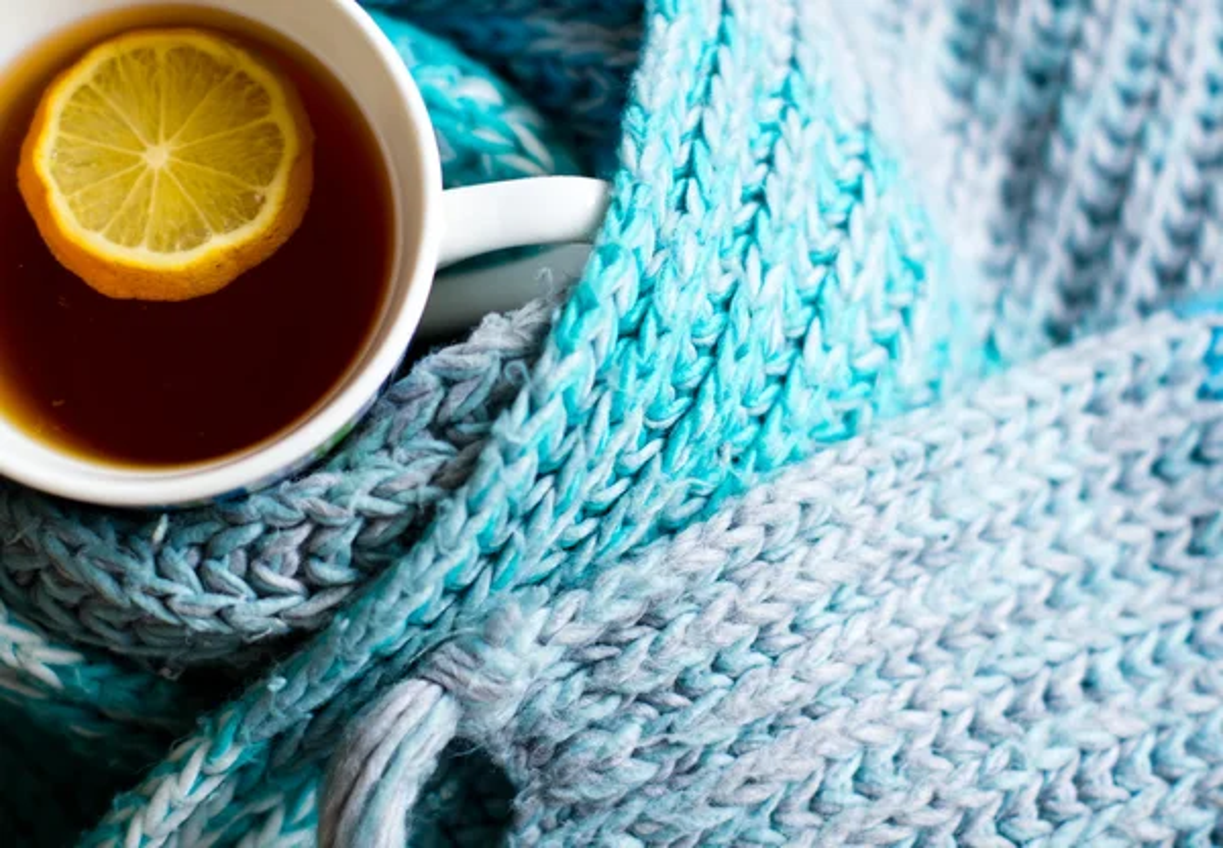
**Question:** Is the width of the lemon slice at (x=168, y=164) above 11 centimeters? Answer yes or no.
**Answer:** No.

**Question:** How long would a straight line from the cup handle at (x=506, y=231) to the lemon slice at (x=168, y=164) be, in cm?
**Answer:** 6.5 centimeters.

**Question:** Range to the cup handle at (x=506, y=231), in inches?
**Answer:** 13.0 inches.

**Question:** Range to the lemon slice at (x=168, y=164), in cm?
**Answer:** 34.4 centimeters.

